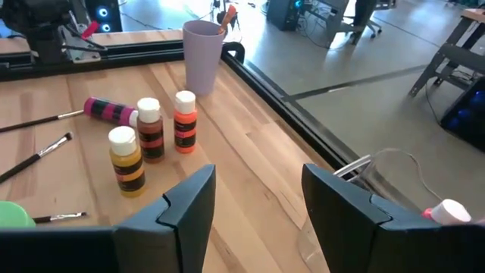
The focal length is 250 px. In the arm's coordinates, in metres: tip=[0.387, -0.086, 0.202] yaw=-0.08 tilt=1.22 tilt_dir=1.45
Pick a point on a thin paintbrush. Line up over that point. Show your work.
Thin paintbrush: pixel (76, 113)
Where the gripper would land: below the picture
Gap right in the picture ≈ -0.271 m
Gap up in the picture ≈ 0.265 m
Picture right, in the arm's axes = (cos(yaw), sin(yaw)) = (cos(-0.08), sin(-0.08)) = (0.997, -0.080)
Picture up, in the arm's axes = (-sin(yaw), cos(yaw)) = (0.080, 0.997)
Move = gap right * picture right + gap up * picture up = -0.271 * (0.997, -0.080) + 0.265 * (0.080, 0.997) = (-0.249, 0.286) m
Target = tip + move = (0.387, -0.086) + (-0.249, 0.286) = (0.138, 0.200) m
Length of the move = sqrt((-0.249)^2 + 0.286^2) = 0.379 m
Lined up to begin with (within 0.02 m)? 0.379 >= 0.02, so no
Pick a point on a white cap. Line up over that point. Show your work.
White cap: pixel (122, 136)
Where the gripper would land: below the picture
Gap right in the picture ≈ -0.129 m
Gap up in the picture ≈ 0.128 m
Picture right, in the arm's axes = (cos(yaw), sin(yaw)) = (cos(-0.08), sin(-0.08)) = (0.997, -0.080)
Picture up, in the arm's axes = (-sin(yaw), cos(yaw)) = (0.080, 0.997)
Move = gap right * picture right + gap up * picture up = -0.129 * (0.997, -0.080) + 0.128 * (0.080, 0.997) = (-0.118, 0.138) m
Target = tip + move = (0.387, -0.086) + (-0.118, 0.138) = (0.269, 0.052) m
Length of the move = sqrt((-0.118)^2 + 0.138^2) = 0.182 m
Lined up to begin with (within 0.02 m)? 0.182 >= 0.02, so no
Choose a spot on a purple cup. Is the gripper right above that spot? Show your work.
Purple cup: pixel (202, 40)
Where the gripper would land: below the picture
Gap right in the picture ≈ -0.072 m
Gap up in the picture ≈ 0.366 m
Picture right, in the arm's axes = (cos(yaw), sin(yaw)) = (cos(-0.08), sin(-0.08)) = (0.997, -0.080)
Picture up, in the arm's axes = (-sin(yaw), cos(yaw)) = (0.080, 0.997)
Move = gap right * picture right + gap up * picture up = -0.072 * (0.997, -0.080) + 0.366 * (0.080, 0.997) = (-0.043, 0.371) m
Target = tip + move = (0.387, -0.086) + (-0.043, 0.371) = (0.344, 0.285) m
Length of the move = sqrt((-0.043)^2 + 0.371^2) = 0.373 m
Lined up (within 0.02 m)? 0.373 >= 0.02, so no
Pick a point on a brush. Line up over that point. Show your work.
Brush: pixel (31, 160)
Where the gripper would land: below the picture
Gap right in the picture ≈ -0.278 m
Gap up in the picture ≈ 0.157 m
Picture right, in the arm's axes = (cos(yaw), sin(yaw)) = (cos(-0.08), sin(-0.08)) = (0.997, -0.080)
Picture up, in the arm's axes = (-sin(yaw), cos(yaw)) = (0.080, 0.997)
Move = gap right * picture right + gap up * picture up = -0.278 * (0.997, -0.080) + 0.157 * (0.080, 0.997) = (-0.265, 0.179) m
Target = tip + move = (0.387, -0.086) + (-0.265, 0.179) = (0.122, 0.093) m
Length of the move = sqrt((-0.265)^2 + 0.179^2) = 0.320 m
Lined up to begin with (within 0.02 m)? 0.320 >= 0.02, so no
